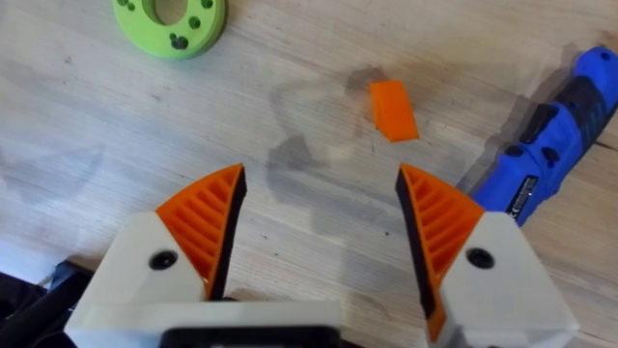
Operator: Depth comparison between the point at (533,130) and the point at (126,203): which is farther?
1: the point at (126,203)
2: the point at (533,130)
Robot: 1
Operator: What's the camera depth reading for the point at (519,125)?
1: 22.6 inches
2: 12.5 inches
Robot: 2
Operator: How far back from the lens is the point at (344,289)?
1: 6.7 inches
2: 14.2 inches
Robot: 2
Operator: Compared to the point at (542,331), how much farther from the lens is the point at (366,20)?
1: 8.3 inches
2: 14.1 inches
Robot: 1
